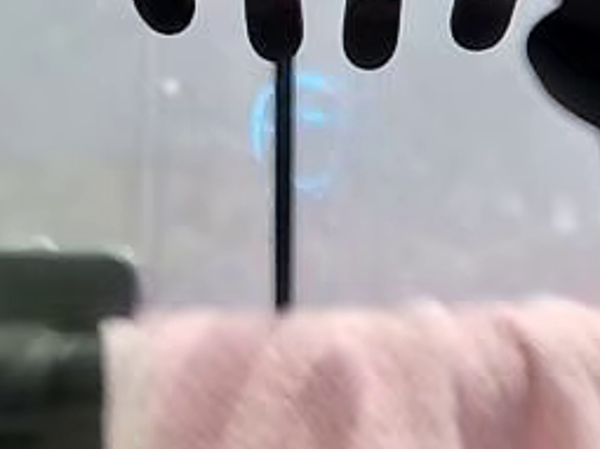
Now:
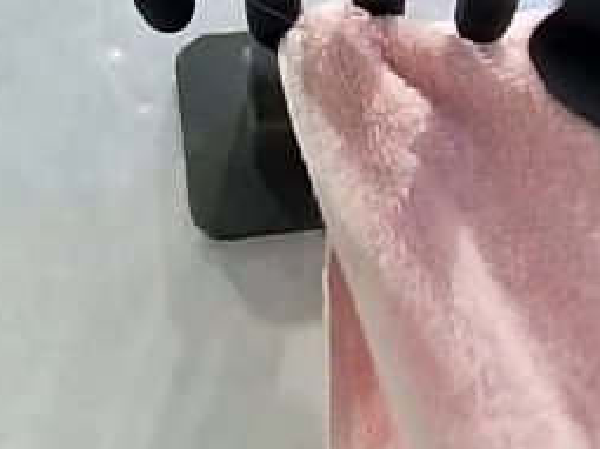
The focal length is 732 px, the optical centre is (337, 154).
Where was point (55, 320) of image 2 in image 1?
out of view
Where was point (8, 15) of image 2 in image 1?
out of view
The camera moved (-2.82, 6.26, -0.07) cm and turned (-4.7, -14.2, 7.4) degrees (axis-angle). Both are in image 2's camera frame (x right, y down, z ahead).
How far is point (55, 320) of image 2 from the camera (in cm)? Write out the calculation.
Same point in image 1: out of view, so can't triangulate
Depth by eye ≈ 23.1 cm
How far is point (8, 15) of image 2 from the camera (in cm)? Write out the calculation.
Same point in image 1: out of view, so can't triangulate
Depth by eye ≈ 24.9 cm
